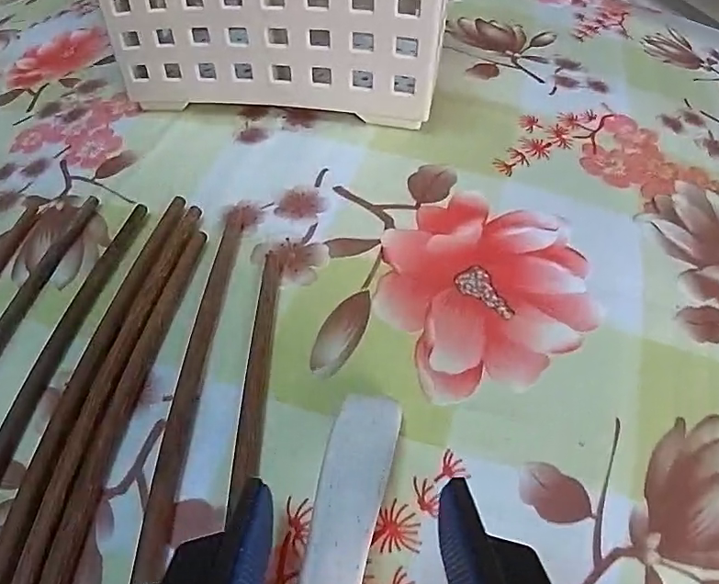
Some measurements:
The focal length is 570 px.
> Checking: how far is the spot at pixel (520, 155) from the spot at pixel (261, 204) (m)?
0.108 meters.
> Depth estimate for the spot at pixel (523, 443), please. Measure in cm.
15.1 centimeters.
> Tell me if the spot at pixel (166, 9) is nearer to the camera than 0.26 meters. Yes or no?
Yes.
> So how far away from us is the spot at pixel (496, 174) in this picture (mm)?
219 millimeters.
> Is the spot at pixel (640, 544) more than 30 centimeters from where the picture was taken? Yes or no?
No.
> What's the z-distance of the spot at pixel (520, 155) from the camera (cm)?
22.7 centimeters.
